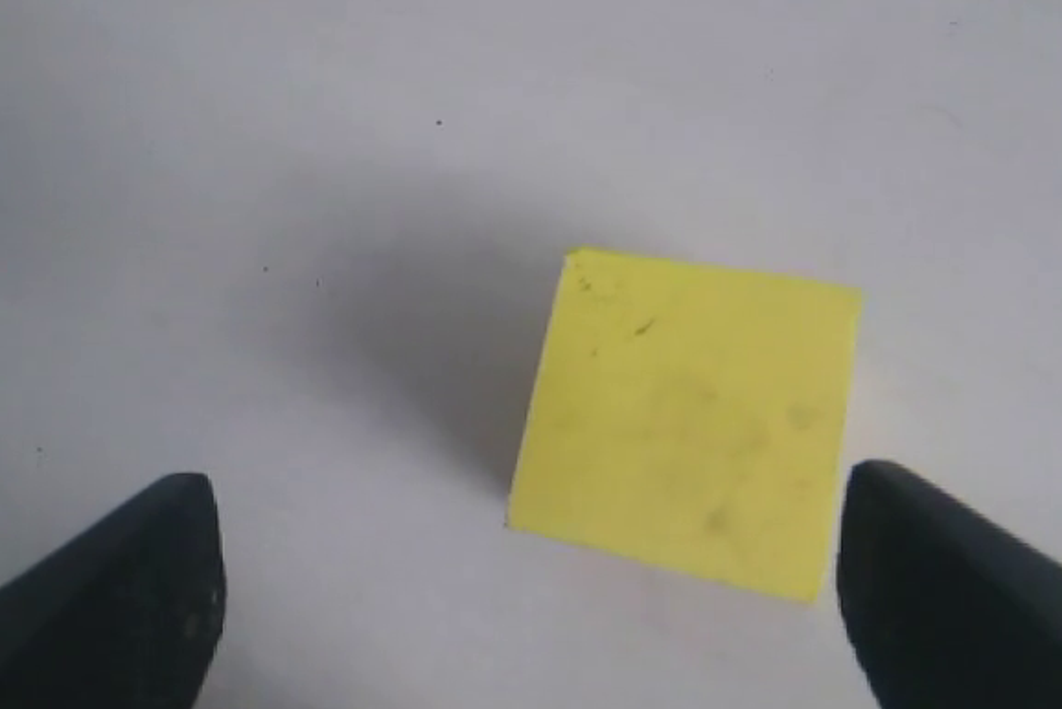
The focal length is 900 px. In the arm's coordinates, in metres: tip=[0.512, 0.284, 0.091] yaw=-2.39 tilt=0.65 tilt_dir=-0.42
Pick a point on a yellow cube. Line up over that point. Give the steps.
Yellow cube: at (683, 437)
Going straight down, the gripper lands at: (609, 527)
Error right in the image ≈ 0.015 m
Error up in the image ≈ 0.017 m
Image right, in the arm's axes = (cos(yaw), sin(yaw)) = (cos(-2.39), sin(-2.39)) = (-0.731, -0.683)
Image up, in the arm's axes = (-sin(yaw), cos(yaw)) = (0.683, -0.731)
Move = error right · image right + error up · image up = 0.015 · (-0.731, -0.683) + 0.017 · (0.683, -0.731) = (0.001, -0.023) m
New position = tip + move = (0.512, 0.284) + (0.001, -0.023) = (0.513, 0.261) m
Length of the move = √(0.001² + (-0.023)²) = 0.023 m
Lined up to begin with (within 0.02 m)? 0.023 ≥ 0.02, so no
